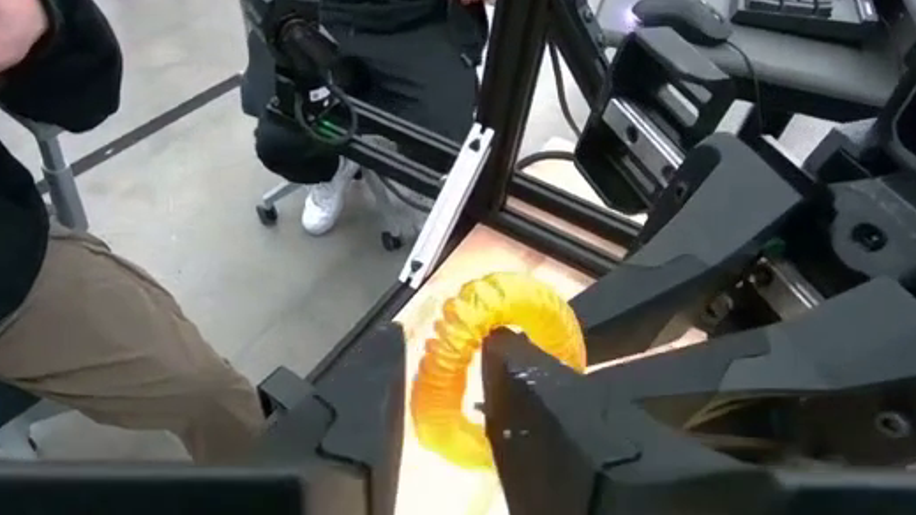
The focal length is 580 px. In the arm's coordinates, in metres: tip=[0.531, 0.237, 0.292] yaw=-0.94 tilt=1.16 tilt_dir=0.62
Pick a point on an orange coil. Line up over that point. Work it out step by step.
Orange coil: at (505, 298)
Going straight down, the gripper lands at: (444, 359)
Error right in the image ≈ 0.011 m
Error up in the image ≈ 0.009 m
Image right, in the arm's axes = (cos(yaw), sin(yaw)) = (cos(-0.94), sin(-0.94)) = (0.590, -0.808)
Image up, in the arm's axes = (-sin(yaw), cos(yaw)) = (0.808, 0.590)
Move = error right × image right + error up × image up = 0.011 × (0.590, -0.808) + 0.009 × (0.808, 0.590) = (0.014, -0.004) m
Goal = tip + move = (0.531, 0.237) + (0.014, -0.004) = (0.545, 0.233) m
Distance to move = √(0.014² + (-0.004)²) = 0.015 m
Lined up to begin with (within 0.02 m)? 0.015 < 0.02, so yes
